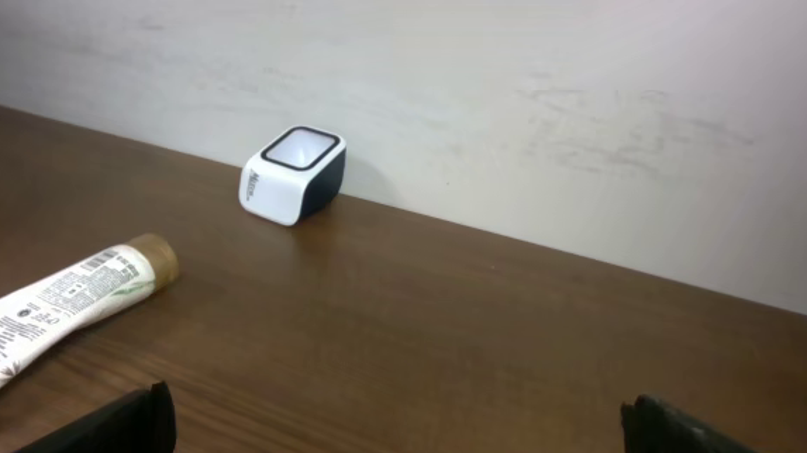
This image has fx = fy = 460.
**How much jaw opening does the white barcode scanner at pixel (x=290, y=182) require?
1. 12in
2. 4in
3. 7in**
2

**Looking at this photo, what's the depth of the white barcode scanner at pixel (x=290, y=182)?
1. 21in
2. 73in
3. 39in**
1

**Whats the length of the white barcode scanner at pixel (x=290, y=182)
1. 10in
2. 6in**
2

